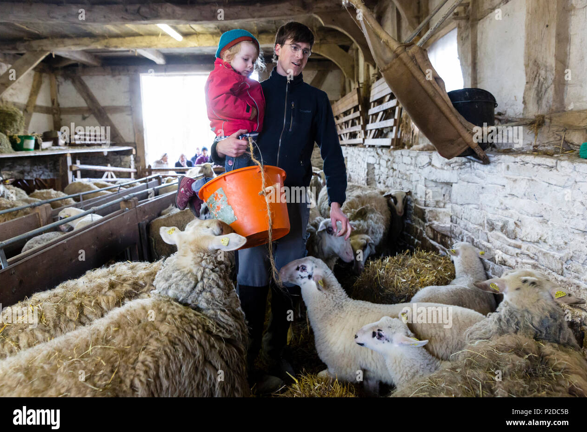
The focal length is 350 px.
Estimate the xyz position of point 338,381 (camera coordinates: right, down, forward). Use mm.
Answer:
(297, 1101, 2354)

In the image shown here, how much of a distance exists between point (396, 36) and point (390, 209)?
3.39 meters

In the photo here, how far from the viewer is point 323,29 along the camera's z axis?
10.0 metres

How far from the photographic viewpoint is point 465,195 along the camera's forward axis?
384 centimetres

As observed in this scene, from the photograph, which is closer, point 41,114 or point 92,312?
point 92,312

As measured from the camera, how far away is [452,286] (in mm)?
3058

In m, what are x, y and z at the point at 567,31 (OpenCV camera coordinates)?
(2.12, -1.42, 2.76)

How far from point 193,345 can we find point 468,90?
307cm

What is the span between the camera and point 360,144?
29.6ft

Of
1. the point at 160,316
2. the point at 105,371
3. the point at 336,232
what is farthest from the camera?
the point at 336,232

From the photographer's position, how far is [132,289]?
228 centimetres

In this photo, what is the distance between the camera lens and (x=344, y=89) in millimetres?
12615

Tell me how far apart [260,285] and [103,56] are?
48.1ft

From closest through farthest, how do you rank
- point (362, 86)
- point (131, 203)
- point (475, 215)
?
point (475, 215), point (131, 203), point (362, 86)

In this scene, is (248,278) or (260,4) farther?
(260,4)

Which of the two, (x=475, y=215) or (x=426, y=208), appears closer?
(x=475, y=215)

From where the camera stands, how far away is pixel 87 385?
1257 mm

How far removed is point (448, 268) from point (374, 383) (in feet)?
6.47

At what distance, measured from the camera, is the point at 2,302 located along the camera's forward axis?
203cm

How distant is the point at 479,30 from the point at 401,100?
65.1 inches

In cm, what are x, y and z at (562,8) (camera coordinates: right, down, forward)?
(206, -159, 274)

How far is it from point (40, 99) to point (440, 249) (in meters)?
15.2

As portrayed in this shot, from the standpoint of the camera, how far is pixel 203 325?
5.87 feet
